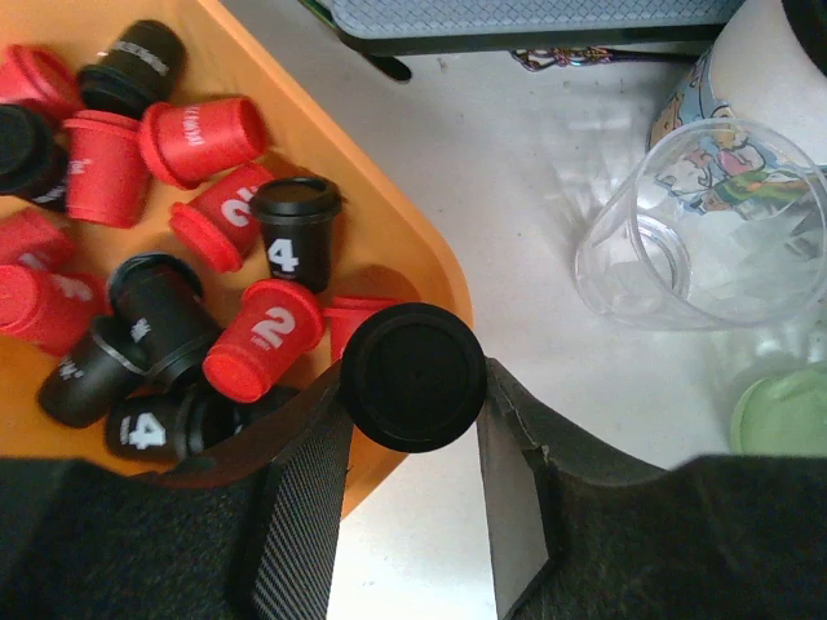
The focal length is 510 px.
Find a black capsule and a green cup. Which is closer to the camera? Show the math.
Black capsule: at (414, 375), depth ≈ 12.8 cm
Green cup: at (782, 413), depth ≈ 20.6 cm
Depths: 12.8 < 20.6
Closer: black capsule
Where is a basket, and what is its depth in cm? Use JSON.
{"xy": [389, 213], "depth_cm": 17.8}
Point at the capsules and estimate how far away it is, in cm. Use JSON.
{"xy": [222, 230], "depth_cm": 19.7}
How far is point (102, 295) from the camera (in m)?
0.212
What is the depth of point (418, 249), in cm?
17.8
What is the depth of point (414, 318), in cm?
12.9
